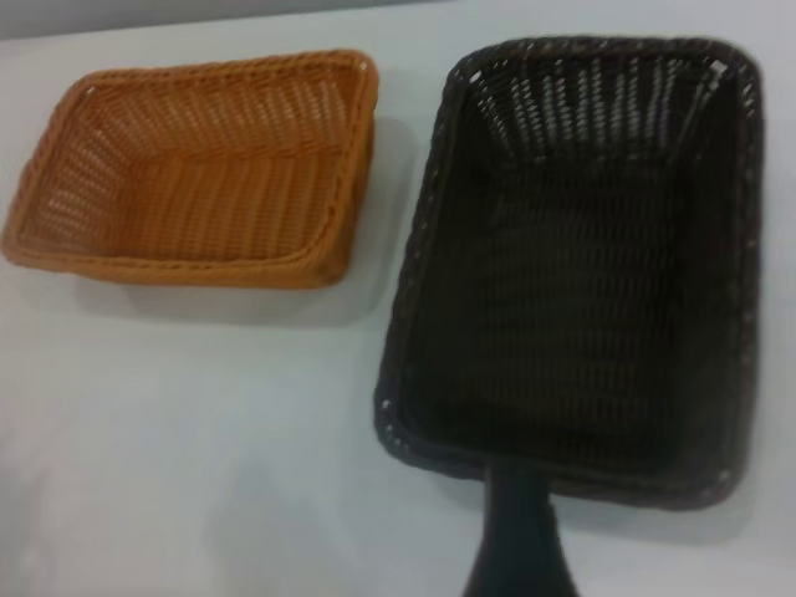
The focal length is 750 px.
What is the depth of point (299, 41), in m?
0.755
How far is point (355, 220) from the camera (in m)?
0.604
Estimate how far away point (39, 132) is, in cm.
82.1
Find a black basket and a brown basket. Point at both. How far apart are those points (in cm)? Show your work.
Black basket: at (585, 250), depth ~ 54.0 cm
Brown basket: at (198, 174), depth ~ 69.9 cm
Offset in the image plane ~ 32.6 cm
Depth offset = 69.9 - 54.0 = 15.9 cm
Distance = sqrt(offset in the image plane**2 + depth offset**2) = sqrt(32.6**2 + 15.9**2) = 36.3 cm
